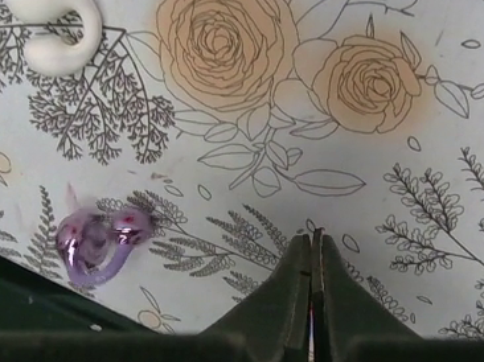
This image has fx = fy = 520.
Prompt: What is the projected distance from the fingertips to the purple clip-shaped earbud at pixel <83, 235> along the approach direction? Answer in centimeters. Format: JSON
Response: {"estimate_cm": 1.5}

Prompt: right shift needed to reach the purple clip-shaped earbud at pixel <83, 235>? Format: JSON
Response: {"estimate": false}

